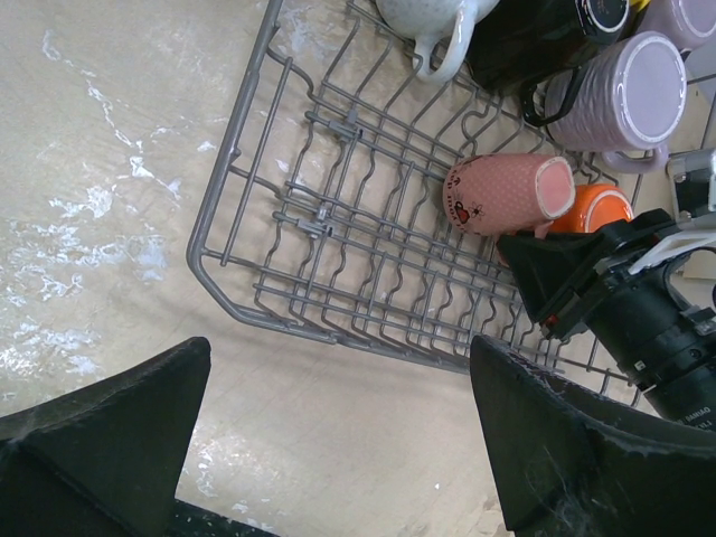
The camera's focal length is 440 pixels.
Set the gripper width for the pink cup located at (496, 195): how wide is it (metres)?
approximately 0.06 metres
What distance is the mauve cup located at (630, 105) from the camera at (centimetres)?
approximately 38 centimetres
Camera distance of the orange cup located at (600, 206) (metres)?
approximately 0.37 metres
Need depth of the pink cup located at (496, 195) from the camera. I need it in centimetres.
approximately 34 centimetres
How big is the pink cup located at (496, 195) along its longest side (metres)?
approximately 0.11 metres
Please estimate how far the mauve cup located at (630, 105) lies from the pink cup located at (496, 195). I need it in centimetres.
approximately 16 centimetres
